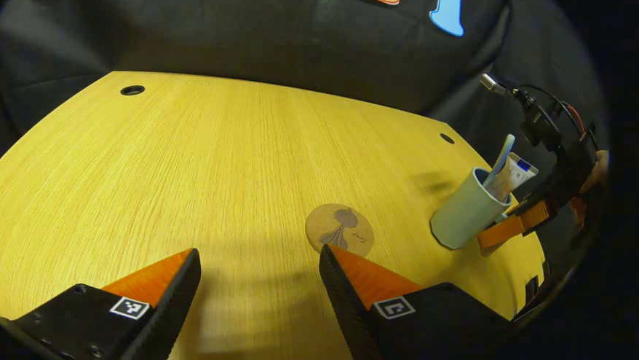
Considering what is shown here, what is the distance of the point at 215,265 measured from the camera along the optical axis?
0.571 ft

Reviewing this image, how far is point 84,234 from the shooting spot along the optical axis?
0.126 meters

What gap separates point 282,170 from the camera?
0.292m

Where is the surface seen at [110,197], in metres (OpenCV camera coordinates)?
(-0.207, 0.029, 0.166)

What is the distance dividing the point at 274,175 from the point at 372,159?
0.179 metres

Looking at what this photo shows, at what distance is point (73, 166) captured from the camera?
16.0 cm

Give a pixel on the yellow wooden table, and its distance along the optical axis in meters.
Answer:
[196,164], 0.249 meters

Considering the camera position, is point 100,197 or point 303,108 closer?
point 100,197

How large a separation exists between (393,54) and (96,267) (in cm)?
77.1

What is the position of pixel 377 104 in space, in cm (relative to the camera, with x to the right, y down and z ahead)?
(18.3, -24.6, 65.3)

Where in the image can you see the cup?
(460, 214)

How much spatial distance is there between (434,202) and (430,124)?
0.444 meters

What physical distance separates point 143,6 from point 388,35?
0.623m

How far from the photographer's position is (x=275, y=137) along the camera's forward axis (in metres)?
0.344

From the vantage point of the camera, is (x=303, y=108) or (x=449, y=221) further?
(x=303, y=108)

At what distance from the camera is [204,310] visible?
0.463ft

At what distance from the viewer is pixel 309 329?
161 millimetres

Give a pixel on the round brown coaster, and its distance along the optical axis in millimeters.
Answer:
[338,228], 252 millimeters

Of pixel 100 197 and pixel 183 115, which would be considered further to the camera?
pixel 183 115

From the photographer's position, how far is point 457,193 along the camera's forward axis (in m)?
0.310
